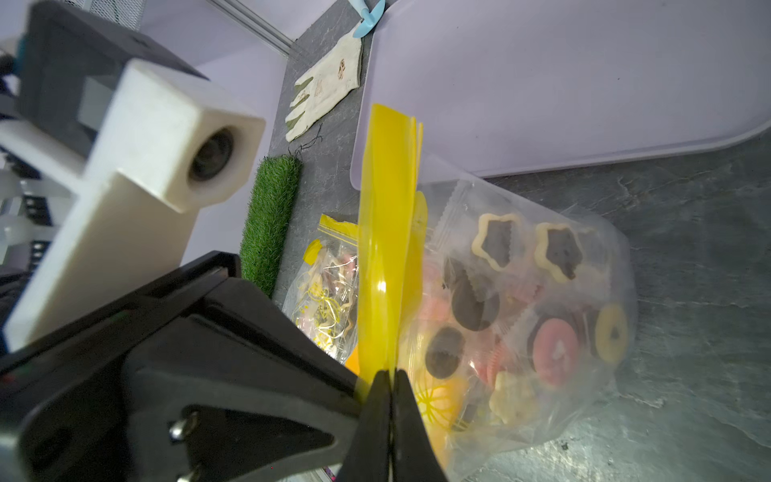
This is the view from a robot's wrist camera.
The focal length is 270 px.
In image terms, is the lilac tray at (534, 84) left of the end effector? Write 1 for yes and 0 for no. 0
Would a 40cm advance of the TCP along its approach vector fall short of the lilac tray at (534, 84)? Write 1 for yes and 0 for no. 0
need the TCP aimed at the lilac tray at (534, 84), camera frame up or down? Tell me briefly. Nudge it up.
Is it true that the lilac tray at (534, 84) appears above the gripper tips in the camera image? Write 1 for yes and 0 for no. 1.
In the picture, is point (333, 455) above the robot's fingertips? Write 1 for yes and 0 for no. 0.
